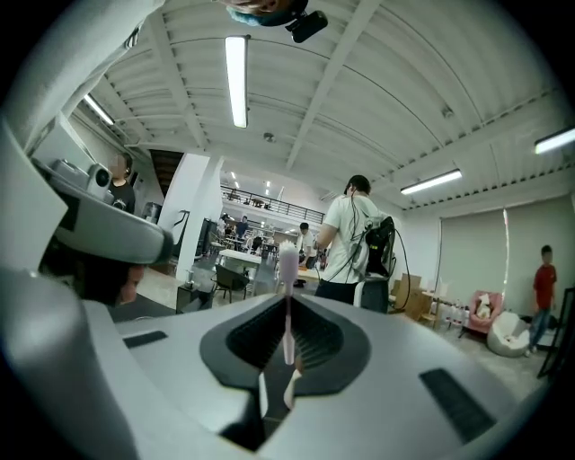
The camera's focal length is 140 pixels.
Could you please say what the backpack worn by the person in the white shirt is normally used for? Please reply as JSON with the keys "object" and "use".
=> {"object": "backpack", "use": "carrying belongings or equipment on the back"}
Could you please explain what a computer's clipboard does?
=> It temporarily holds copied or cut data so that it can be pasted elsewhere.
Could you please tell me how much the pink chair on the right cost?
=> I can't tell the chair's price from the photo.
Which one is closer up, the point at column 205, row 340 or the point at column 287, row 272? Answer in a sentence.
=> In the depth comparison of the point at column 205, row 340 and the point at column 287, row 272, the closer one is the point at column 205, row 340.
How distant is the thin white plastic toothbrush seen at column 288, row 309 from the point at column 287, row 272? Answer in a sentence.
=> The distance of the point at column 287, row 272 from the thin white plastic toothbrush seen at column 288, row 309 is about 1.2 in.
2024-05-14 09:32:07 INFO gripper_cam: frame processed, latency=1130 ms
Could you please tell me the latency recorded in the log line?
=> 1130 ms
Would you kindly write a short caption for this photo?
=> Gripper's view of a busy indoor workspace
